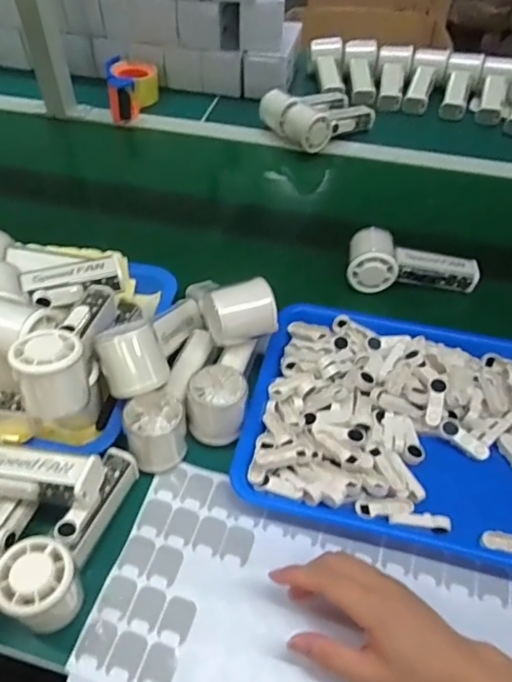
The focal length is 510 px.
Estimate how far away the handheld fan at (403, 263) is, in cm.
62.1
